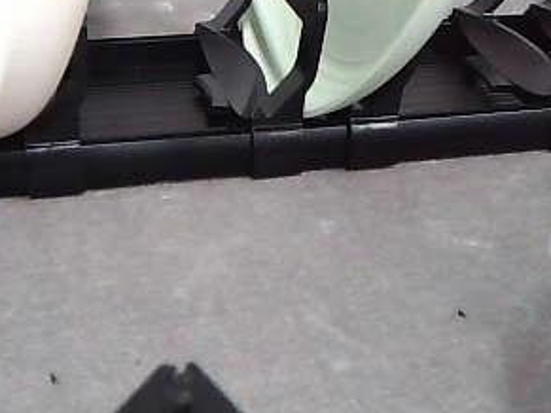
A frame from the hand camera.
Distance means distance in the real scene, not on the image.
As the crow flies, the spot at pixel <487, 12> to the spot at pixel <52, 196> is 27.8 centimeters.
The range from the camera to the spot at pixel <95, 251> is 32.8 centimeters.
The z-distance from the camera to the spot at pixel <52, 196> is 35.6 centimeters.
